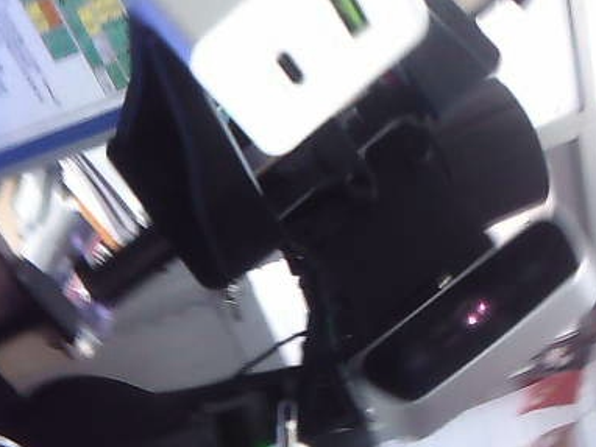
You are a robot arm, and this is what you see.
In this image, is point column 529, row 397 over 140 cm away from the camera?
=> Yes.
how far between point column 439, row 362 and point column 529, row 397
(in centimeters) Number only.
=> 221.6
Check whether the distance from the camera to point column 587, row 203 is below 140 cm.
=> No.
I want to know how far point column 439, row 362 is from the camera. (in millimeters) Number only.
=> 190
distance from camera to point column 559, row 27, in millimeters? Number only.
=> 1738
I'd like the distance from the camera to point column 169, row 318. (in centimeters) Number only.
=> 184.0
